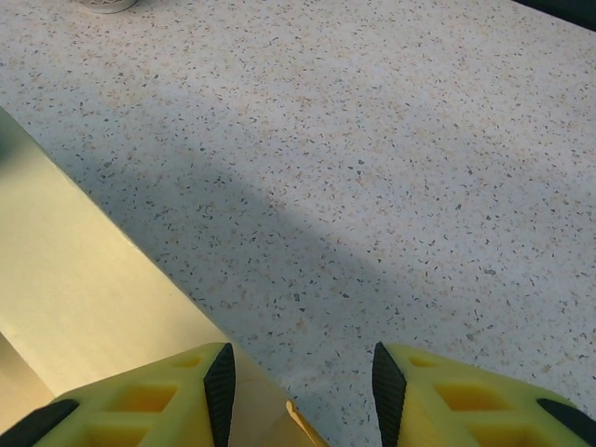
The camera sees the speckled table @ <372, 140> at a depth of 26.3 cm.
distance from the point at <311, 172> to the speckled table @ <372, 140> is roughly 5.4 cm
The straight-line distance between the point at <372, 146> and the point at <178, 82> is 15.5 cm.
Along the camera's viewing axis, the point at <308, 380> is 19.1 cm out.
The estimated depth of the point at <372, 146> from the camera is 26.1 cm.
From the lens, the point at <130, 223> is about 22.4 cm away.
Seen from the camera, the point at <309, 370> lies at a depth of 19.3 cm.
